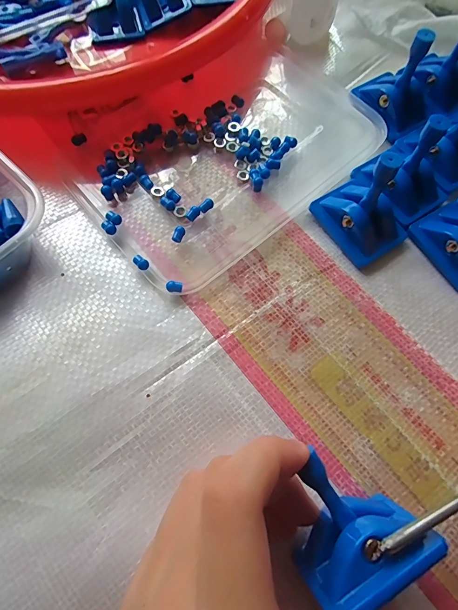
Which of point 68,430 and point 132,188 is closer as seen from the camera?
point 68,430

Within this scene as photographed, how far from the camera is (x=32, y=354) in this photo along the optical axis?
0.155 metres

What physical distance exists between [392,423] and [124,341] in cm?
12.5

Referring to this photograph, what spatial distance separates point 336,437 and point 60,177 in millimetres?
193

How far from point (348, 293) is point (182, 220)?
9.3cm

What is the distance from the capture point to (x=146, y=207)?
0.610ft

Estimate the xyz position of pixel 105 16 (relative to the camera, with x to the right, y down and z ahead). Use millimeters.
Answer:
(-79, -184, 220)

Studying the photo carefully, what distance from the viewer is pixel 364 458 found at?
147 millimetres

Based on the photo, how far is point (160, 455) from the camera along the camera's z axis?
144mm

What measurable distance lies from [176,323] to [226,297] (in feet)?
0.091

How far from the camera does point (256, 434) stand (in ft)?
0.488

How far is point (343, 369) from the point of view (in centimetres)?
15.9

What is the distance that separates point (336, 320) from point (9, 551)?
0.164 metres

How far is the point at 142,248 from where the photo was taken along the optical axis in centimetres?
17.7

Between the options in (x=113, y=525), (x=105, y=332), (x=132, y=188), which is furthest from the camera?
(x=132, y=188)

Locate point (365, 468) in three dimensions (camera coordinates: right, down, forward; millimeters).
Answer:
(57, 69, 145)

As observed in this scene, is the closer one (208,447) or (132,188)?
(208,447)

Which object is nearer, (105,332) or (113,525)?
(113,525)

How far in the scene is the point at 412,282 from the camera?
7.04 inches

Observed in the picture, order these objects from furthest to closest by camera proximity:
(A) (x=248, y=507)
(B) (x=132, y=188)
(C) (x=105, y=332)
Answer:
(B) (x=132, y=188) → (C) (x=105, y=332) → (A) (x=248, y=507)

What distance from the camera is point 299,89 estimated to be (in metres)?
0.215

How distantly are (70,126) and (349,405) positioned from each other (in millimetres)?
216

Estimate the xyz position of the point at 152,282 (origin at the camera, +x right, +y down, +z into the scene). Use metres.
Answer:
(-0.038, -0.011, 0.171)
